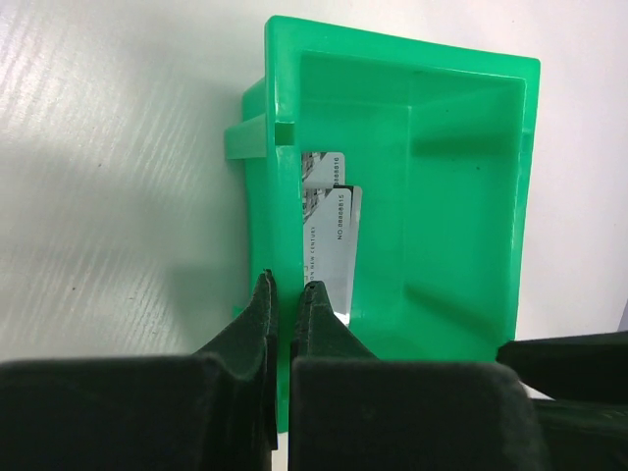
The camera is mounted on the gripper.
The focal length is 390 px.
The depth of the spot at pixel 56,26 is fourteen centimetres.
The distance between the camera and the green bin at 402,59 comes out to fourteen centimetres.
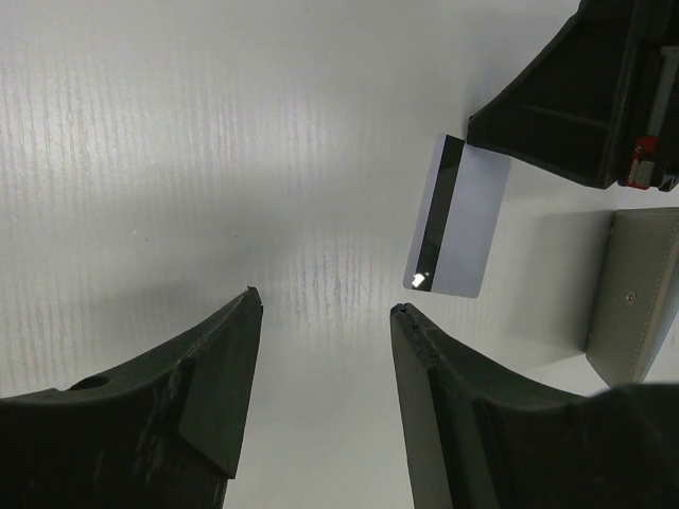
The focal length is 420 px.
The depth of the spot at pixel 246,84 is eighteen centimetres.
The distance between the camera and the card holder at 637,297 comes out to twenty-four centimetres.
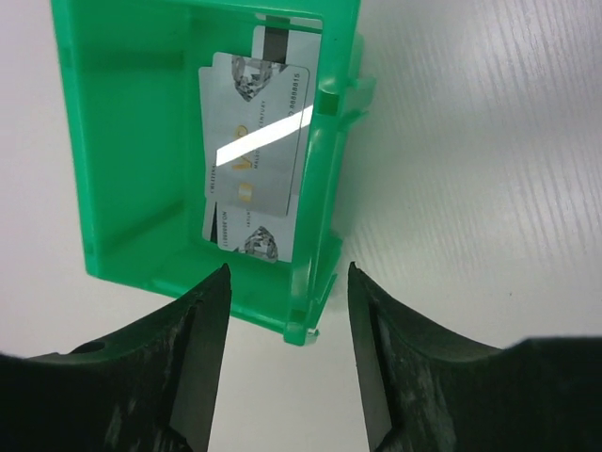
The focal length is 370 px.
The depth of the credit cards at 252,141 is twenty-one centimetres.
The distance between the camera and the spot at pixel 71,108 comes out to sixteen centimetres.
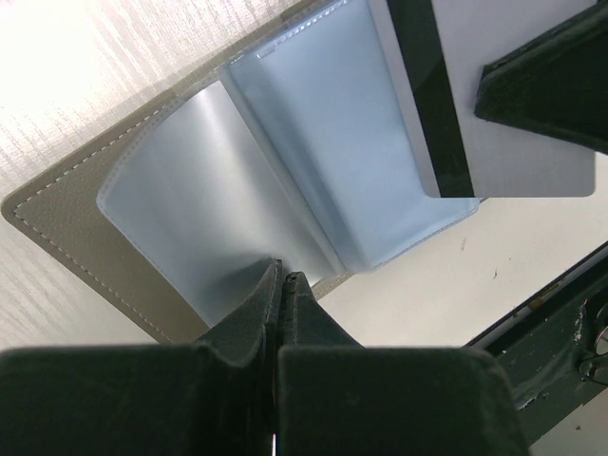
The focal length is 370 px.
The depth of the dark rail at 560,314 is twenty-five centimetres.
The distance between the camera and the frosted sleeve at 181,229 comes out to thirteen centimetres.
